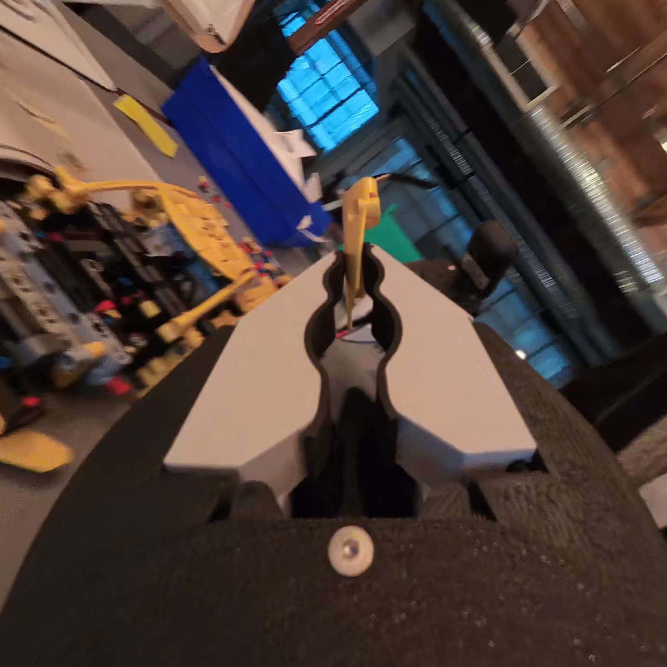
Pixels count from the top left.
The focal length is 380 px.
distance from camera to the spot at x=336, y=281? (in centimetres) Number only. 11.6
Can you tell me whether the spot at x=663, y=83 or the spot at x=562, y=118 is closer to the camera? spot at x=663, y=83
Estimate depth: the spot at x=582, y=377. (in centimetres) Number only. 42.4
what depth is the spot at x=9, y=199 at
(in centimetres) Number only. 20.9
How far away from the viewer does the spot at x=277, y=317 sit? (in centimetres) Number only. 9.9
